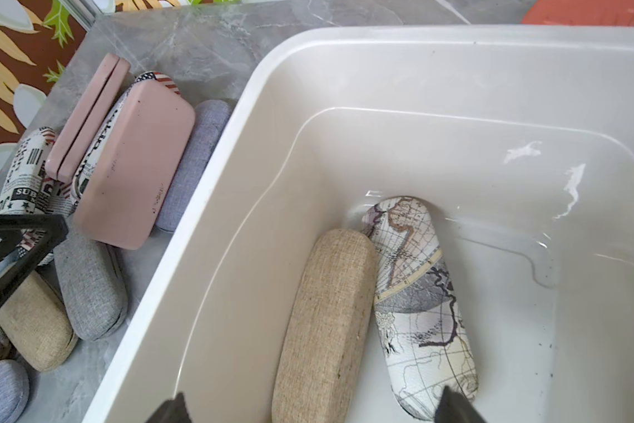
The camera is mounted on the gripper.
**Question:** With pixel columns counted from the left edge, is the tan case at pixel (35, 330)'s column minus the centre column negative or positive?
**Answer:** negative

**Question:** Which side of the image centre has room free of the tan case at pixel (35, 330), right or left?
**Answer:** right

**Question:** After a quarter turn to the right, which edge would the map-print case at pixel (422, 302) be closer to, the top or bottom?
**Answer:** bottom

